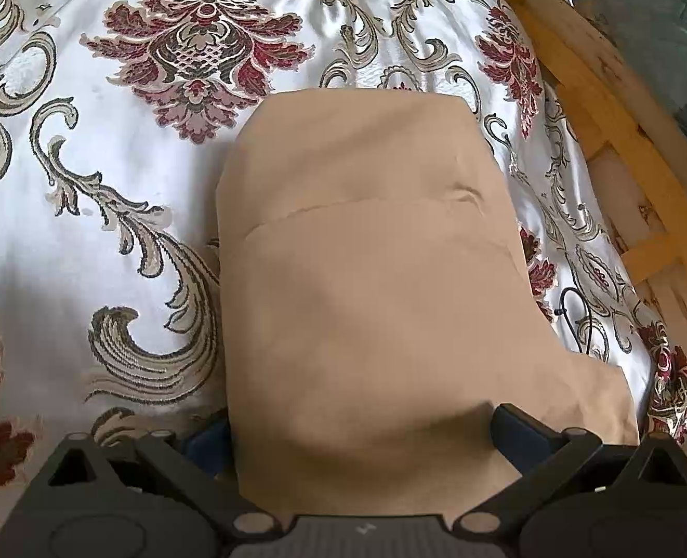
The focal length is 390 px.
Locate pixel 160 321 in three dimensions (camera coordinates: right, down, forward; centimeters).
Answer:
(-7.9, 1.7, 15.2)

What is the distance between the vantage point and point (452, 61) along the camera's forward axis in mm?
364

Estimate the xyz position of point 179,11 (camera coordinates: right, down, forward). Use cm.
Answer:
(-12.7, -20.7, 22.3)

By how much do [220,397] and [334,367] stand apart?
0.182 ft

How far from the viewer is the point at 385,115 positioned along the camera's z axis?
0.606 ft

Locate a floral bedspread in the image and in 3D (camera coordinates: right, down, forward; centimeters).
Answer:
(78, 176), at (-13.4, -5.5, 15.7)

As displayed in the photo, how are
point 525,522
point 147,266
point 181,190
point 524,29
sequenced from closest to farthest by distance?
point 525,522, point 147,266, point 181,190, point 524,29

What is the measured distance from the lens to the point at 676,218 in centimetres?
36.9

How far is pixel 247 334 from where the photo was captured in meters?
0.14

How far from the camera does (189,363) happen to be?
151mm

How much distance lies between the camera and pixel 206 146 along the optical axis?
0.21m

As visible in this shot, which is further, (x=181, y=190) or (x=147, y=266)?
(x=181, y=190)

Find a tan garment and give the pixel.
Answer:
(380, 280)

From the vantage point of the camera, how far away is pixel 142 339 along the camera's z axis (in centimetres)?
14.3

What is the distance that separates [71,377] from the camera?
0.12 metres

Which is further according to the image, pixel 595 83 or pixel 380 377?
pixel 595 83

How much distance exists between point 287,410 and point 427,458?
0.05m

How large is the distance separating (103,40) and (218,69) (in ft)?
0.29

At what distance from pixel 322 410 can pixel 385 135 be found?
0.13 metres
